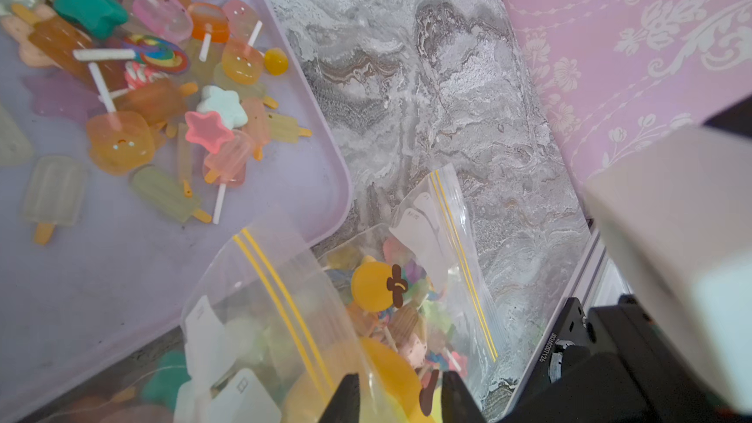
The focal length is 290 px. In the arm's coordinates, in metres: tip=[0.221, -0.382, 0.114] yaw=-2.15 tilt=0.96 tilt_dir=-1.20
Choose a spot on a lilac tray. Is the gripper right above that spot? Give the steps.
Lilac tray: at (85, 297)
Where the gripper would land: (293, 349)
Gap right in the picture ≈ -0.088 m
Gap up in the picture ≈ 0.027 m
Picture right, in the arm's axes = (cos(yaw), sin(yaw)) = (cos(-2.15), sin(-2.15)) = (-0.547, -0.837)
Picture up, in the arm's axes = (-sin(yaw), cos(yaw)) = (0.837, -0.547)
Move = gap right × picture right + gap up × picture up = -0.088 × (-0.547, -0.837) + 0.027 × (0.837, -0.547) = (0.071, 0.059) m
New position = tip + move = (0.221, -0.382) + (0.071, 0.059) = (0.292, -0.323) m
Distance to move = √(0.071² + 0.059²) = 0.092 m
Lined up (within 0.02 m)? 0.092 ≥ 0.02, so no
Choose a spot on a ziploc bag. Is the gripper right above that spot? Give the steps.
Ziploc bag: at (404, 274)
Where the gripper would land: (293, 349)
Gap right in the picture ≈ 0.052 m
Gap up in the picture ≈ 0.041 m
Picture right, in the arm's axes = (cos(yaw), sin(yaw)) = (cos(-2.15), sin(-2.15)) = (-0.547, -0.837)
Picture up, in the arm's axes = (-sin(yaw), cos(yaw)) = (0.837, -0.547)
Move = gap right × picture right + gap up × picture up = 0.052 × (-0.547, -0.837) + 0.041 × (0.837, -0.547) = (0.006, -0.066) m
New position = tip + move = (0.221, -0.382) + (0.006, -0.066) = (0.227, -0.448) m
Distance to move = √(0.006² + (-0.066)²) = 0.066 m
Lined up (within 0.02 m)? 0.066 ≥ 0.02, so no
